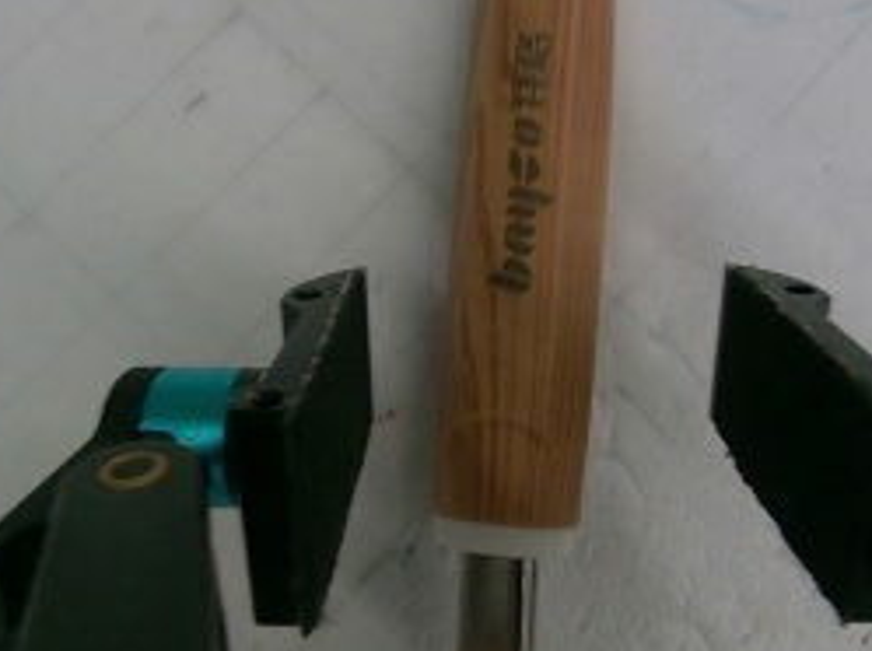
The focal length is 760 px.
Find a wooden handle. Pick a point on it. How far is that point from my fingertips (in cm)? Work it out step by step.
Where the fingertips would meet: at (525, 341), depth ≈ 11.2 cm
Wooden handle: at (534, 138), depth ≈ 10.8 cm
Forward = object depth - fingertip depth = 10.8 - 11.2 = -0.4 cm
Right of the fingertips ≈ 0.1 cm
Down from the fingertips ≈ -2.9 cm
Total distance = √(forward² + right² + down²) = √((-0.4)² + 0.1² + (-2.9)²) = 2.9 cm
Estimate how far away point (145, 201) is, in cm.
11.9
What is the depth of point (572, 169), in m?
0.109
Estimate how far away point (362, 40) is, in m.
0.125
